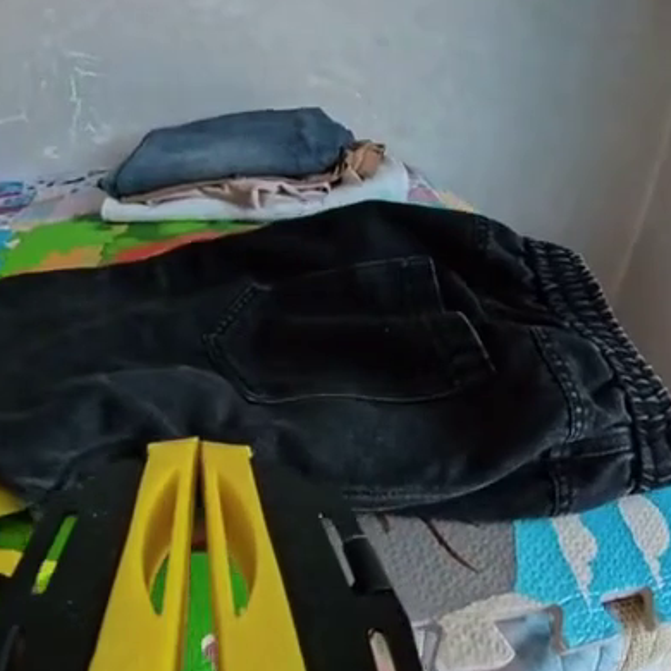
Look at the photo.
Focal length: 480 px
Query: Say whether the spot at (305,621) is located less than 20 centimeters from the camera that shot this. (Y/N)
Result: Y
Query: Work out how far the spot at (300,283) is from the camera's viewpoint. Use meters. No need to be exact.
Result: 0.49
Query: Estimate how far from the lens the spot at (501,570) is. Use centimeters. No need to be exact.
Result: 29
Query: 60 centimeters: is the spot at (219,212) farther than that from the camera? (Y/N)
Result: Y
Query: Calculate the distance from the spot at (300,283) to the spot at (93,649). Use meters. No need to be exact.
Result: 0.45
